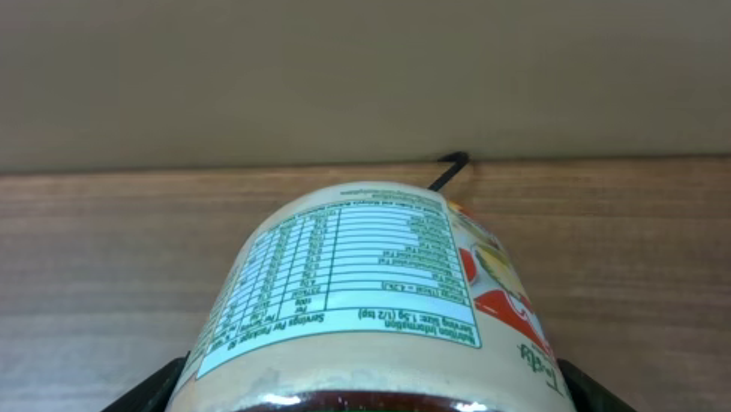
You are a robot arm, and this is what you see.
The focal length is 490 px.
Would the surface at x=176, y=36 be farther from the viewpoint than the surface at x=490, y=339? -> Yes
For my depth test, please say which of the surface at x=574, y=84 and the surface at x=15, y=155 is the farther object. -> The surface at x=15, y=155
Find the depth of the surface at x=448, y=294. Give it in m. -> Approximately 0.075 metres
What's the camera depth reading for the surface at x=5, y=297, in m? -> Approximately 0.280 metres
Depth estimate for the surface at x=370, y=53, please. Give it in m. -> Approximately 0.238 metres
